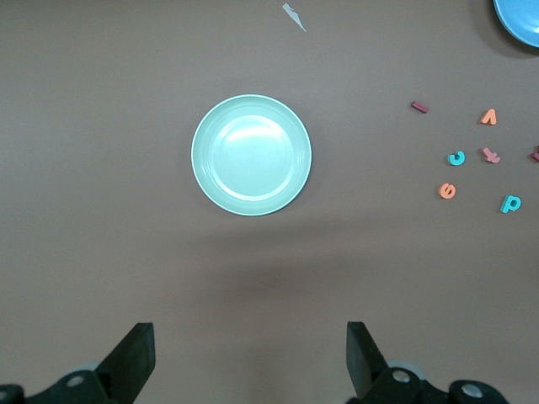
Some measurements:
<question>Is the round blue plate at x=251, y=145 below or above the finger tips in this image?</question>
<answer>above</answer>
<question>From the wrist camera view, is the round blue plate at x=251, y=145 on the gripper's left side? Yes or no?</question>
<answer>yes</answer>
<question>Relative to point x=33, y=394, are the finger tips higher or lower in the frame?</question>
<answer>higher</answer>
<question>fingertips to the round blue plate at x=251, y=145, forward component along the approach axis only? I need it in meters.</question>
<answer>0.399 m</answer>
